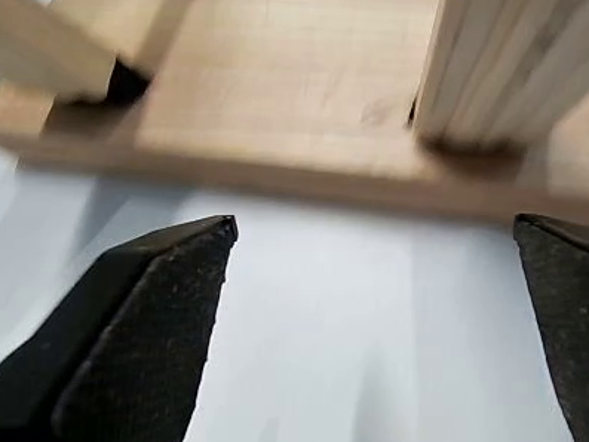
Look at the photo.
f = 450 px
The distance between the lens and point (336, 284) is 6.1 in.
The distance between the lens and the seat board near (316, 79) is 6.5 in.
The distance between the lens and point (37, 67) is 6.0 in.
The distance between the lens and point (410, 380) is 5.4 in.
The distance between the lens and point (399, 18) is 6.6 in.
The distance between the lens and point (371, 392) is 5.5 in.
